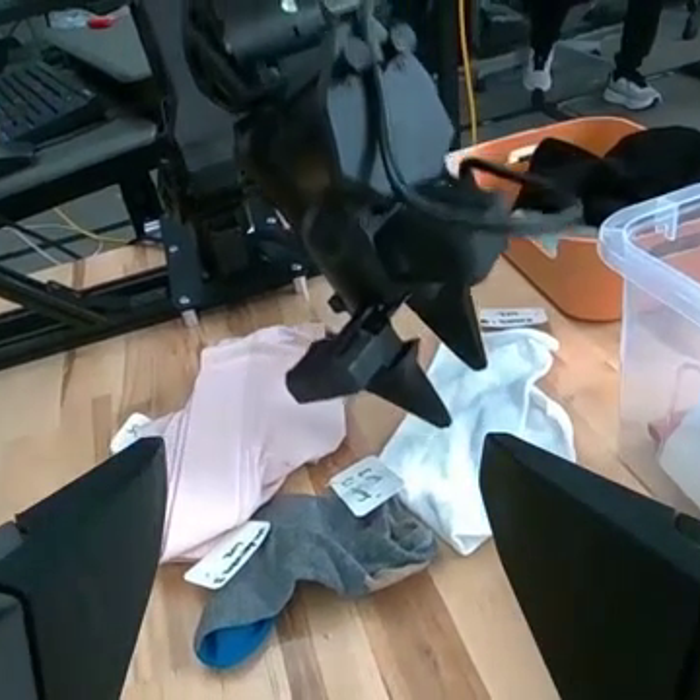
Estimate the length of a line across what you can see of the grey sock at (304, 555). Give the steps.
Actual span: about 12.1 cm
Edge pixels: (207, 605), (401, 506)
Apparent span = sqrt((401 - 207)^2 + (605 - 506)^2) = 218 px
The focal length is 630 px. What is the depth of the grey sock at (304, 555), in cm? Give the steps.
Depth = focal length * actual span / apparent span = 630 * 12.1 / 218 = 35.0 cm
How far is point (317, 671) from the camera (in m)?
0.31
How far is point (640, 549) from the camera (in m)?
0.07
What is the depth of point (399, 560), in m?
0.34
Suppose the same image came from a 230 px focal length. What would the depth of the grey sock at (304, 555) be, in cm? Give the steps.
Depth = focal length * actual span / apparent span = 230 * 12.1 / 218 = 12.8 cm
